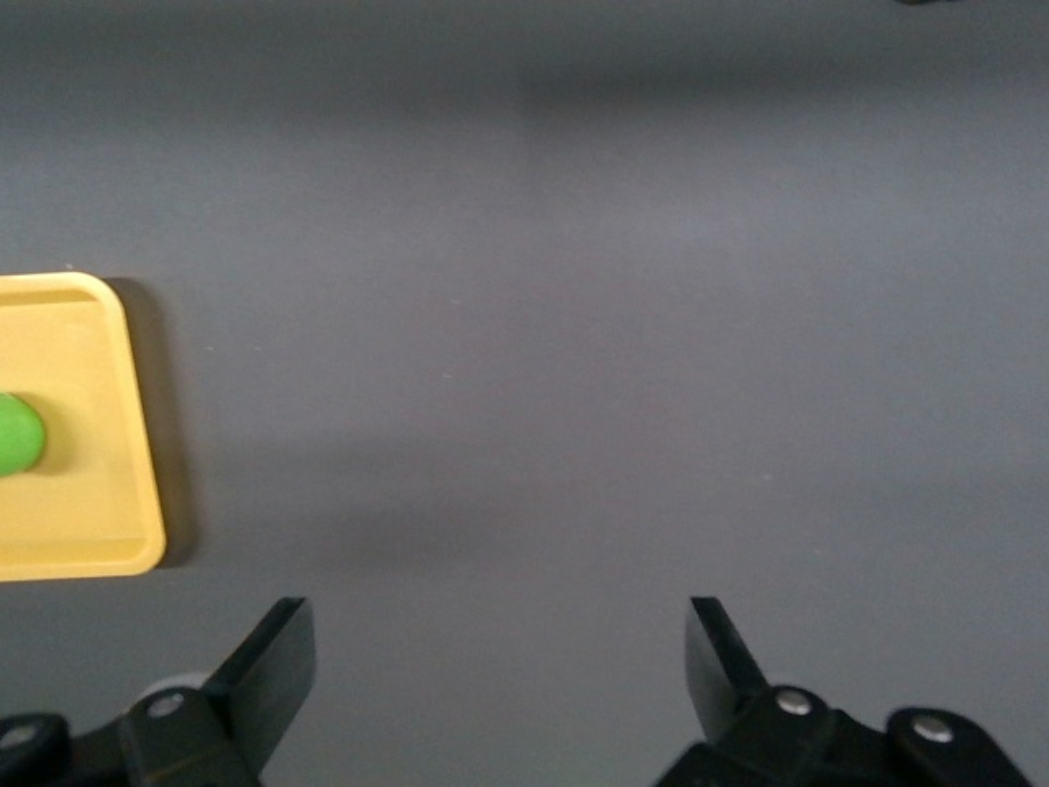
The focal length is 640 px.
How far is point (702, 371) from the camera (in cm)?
53.9
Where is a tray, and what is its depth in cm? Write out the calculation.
Pixel: (81, 492)
Opposite edges: (83, 274), (83, 577)
Apparent span = 577 - 274 = 303 px
Physical span ≈ 26.9 cm
Depth = focal length · physical span / apparent span = 640 · 26.9 / 303 = 56.8 cm
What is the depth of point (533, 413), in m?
0.549
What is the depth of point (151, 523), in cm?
56.6
